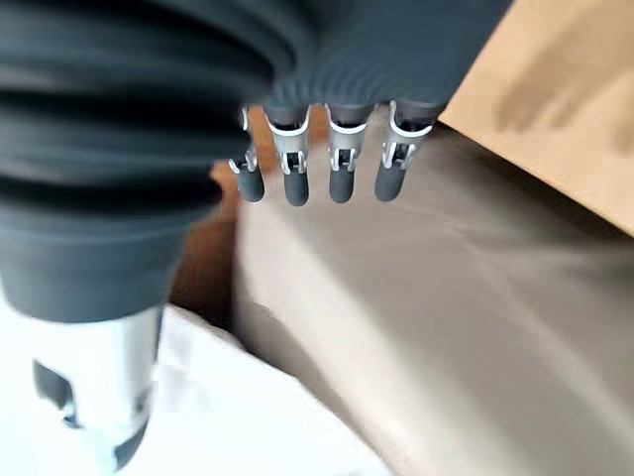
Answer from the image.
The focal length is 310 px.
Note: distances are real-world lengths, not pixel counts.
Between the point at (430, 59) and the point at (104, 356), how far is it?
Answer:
around 110 millimetres
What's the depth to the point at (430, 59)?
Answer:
around 73 millimetres
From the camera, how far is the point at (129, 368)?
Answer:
around 90 millimetres
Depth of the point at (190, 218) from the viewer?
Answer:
around 68 millimetres
